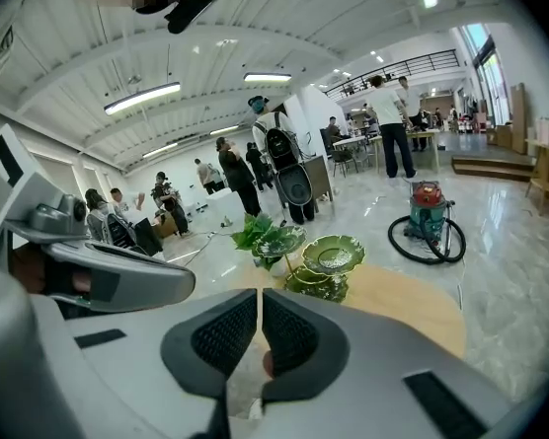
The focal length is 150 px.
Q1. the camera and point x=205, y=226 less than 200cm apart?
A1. no

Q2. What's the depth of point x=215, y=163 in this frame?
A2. about 518cm

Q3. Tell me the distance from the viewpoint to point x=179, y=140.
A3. about 408cm

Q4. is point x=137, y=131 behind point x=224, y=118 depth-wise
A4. no

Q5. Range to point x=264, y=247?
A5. about 49cm

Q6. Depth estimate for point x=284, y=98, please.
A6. about 399cm

